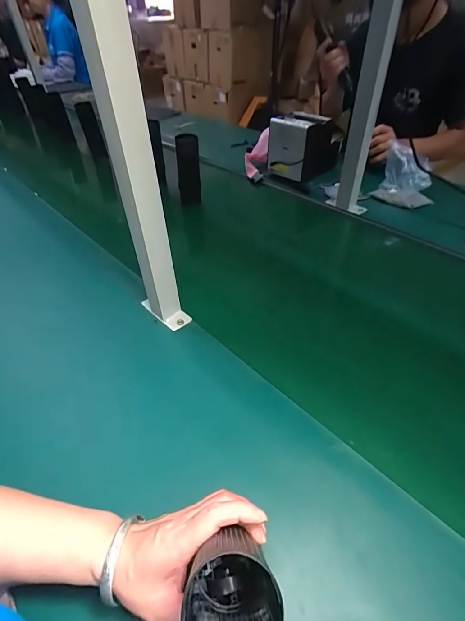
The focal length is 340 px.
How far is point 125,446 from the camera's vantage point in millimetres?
950

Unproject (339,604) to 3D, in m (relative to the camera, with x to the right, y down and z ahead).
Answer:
(0.096, 0.262, 0.301)

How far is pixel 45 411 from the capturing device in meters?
0.932

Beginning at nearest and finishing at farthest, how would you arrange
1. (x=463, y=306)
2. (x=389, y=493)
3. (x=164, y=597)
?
(x=164, y=597) → (x=389, y=493) → (x=463, y=306)

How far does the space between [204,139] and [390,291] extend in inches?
34.04

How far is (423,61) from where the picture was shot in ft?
3.222

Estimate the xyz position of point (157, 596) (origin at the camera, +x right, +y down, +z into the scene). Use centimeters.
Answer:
(-5.4, 20.7, 24.5)

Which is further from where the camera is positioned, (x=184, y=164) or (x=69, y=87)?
(x=69, y=87)

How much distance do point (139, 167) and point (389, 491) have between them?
62.3 cm

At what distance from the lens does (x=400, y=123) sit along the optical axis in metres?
1.094

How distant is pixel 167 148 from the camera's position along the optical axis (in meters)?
1.255

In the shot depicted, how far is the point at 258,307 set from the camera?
1.030m

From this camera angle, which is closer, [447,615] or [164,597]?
[164,597]

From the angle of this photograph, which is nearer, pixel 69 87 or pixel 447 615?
pixel 447 615

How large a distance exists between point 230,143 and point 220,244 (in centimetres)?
49.4

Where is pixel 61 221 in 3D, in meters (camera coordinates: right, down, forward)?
(-0.422, -0.220, 0.832)

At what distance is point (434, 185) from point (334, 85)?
16.69 inches

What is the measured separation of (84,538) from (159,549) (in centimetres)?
6.7

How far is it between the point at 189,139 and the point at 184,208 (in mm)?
202

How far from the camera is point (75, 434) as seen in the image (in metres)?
0.938

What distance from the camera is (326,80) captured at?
97.5 centimetres

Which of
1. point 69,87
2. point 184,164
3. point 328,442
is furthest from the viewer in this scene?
point 69,87

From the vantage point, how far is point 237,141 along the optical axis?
1250 millimetres
